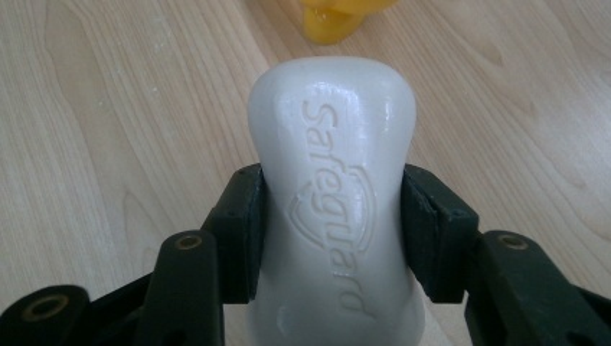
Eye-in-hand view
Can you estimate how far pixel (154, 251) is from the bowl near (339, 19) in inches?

6.0 in.

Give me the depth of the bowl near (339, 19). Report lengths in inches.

6.5 in.

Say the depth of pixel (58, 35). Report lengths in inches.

7.0 in.

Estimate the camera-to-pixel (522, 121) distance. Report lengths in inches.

7.0 in.

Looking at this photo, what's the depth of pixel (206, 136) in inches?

6.6 in.

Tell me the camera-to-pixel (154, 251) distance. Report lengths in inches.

6.1 in.

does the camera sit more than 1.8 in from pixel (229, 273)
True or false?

True.

